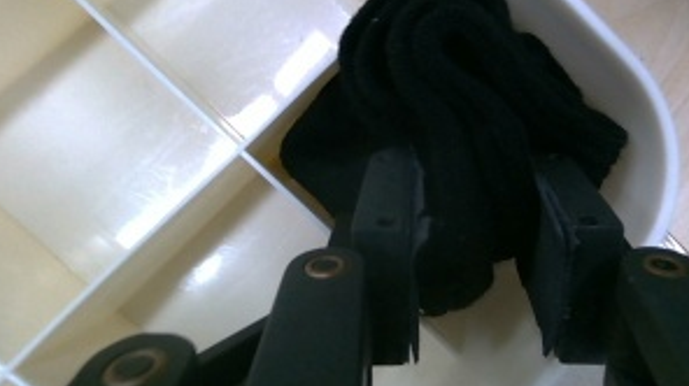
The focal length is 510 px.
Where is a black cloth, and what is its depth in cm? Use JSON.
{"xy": [450, 87], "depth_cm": 7.8}
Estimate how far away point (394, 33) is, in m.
0.078
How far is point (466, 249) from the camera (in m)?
0.081
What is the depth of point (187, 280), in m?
0.141
